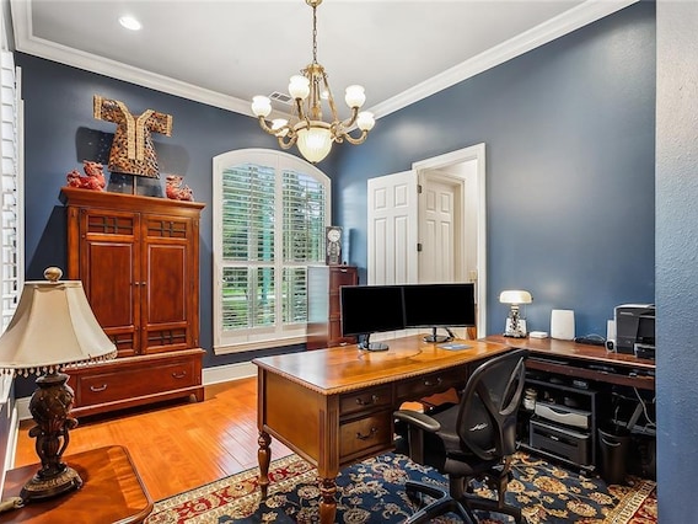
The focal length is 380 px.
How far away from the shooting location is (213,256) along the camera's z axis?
14.5ft

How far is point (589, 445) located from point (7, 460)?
3733mm

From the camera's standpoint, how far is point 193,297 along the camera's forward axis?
3.87m

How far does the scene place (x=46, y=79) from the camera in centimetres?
347

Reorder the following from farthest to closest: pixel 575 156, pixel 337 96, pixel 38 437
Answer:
pixel 337 96
pixel 575 156
pixel 38 437

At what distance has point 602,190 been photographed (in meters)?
2.92

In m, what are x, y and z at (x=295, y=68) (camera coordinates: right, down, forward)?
(-0.54, -1.95, 3.82)

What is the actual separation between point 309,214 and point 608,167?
3475 millimetres

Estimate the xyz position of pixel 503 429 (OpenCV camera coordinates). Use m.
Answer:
(0.71, 0.78, 1.76)

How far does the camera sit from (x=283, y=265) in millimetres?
4971

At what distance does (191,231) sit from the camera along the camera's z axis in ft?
12.7

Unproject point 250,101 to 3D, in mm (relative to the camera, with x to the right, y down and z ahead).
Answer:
(-1218, -1970, 4664)

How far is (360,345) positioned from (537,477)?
1409 mm

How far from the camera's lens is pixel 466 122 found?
3868mm

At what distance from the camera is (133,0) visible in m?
2.86

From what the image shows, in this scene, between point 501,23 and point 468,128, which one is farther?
point 468,128

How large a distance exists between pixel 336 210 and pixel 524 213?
8.96ft

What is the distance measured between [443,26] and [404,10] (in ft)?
1.34

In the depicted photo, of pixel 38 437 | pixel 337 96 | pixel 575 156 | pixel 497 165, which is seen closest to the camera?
pixel 38 437

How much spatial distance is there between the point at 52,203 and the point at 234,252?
5.85ft

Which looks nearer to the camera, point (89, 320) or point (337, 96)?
point (89, 320)

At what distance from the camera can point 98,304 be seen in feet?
10.9

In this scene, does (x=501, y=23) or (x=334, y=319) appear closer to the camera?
(x=501, y=23)
